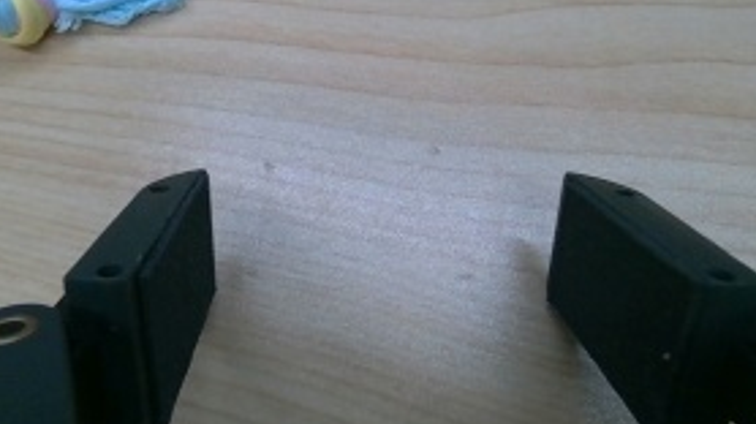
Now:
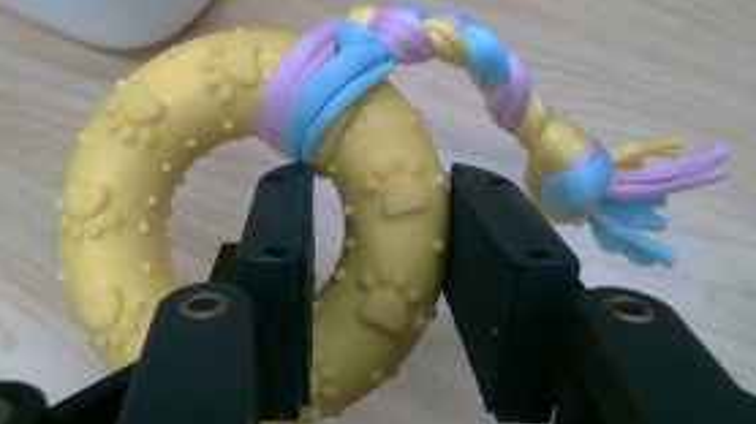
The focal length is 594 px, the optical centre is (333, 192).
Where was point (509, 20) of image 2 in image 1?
out of view
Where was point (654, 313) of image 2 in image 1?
on the gripper
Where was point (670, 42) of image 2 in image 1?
out of view
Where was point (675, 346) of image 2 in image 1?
on the gripper
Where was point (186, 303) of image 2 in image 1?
on the gripper
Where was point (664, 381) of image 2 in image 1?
on the gripper
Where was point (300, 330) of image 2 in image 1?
on the gripper
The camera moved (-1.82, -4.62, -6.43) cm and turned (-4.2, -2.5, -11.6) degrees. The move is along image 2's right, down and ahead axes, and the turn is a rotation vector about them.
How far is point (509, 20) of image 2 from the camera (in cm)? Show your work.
Same point in image 1: out of view, so can't triangulate
Depth ≈ 21.8 cm
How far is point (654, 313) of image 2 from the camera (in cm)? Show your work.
Same point in image 1: it moves with the camera, so can't triangulate
Depth ≈ 6.9 cm
